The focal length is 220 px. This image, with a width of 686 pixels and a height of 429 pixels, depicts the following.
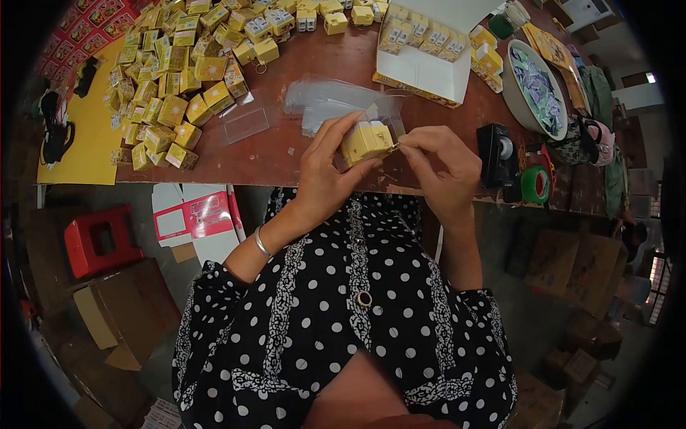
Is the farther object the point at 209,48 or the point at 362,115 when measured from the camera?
the point at 209,48

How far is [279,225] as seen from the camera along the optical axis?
0.294m

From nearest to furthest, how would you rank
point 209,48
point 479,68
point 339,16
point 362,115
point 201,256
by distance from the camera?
point 362,115
point 209,48
point 339,16
point 479,68
point 201,256

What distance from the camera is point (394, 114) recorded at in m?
0.398

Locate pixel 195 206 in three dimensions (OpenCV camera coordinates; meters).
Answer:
(-0.595, -0.001, 0.756)

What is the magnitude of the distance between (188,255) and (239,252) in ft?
2.395

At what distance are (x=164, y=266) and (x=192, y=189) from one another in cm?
61.9

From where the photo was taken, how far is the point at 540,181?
43.9 centimetres

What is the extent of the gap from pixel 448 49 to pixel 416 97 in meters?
0.167

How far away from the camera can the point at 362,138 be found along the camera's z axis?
0.836 feet

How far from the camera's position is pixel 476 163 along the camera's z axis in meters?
0.189

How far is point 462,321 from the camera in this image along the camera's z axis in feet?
0.677

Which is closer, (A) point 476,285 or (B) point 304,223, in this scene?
(B) point 304,223

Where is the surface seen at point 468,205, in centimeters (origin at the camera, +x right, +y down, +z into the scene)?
(14.7, -0.1, 22.7)

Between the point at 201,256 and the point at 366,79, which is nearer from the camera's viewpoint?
the point at 366,79

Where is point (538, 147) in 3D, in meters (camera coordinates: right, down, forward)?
(0.543, -0.163, 0.410)

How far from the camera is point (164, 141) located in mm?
299

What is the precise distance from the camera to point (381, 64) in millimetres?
406

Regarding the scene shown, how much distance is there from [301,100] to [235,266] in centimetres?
32.0

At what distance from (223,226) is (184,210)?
0.199 metres

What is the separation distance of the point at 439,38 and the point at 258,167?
1.592 feet

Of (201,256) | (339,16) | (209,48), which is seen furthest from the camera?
(201,256)

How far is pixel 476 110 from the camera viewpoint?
44.4 cm
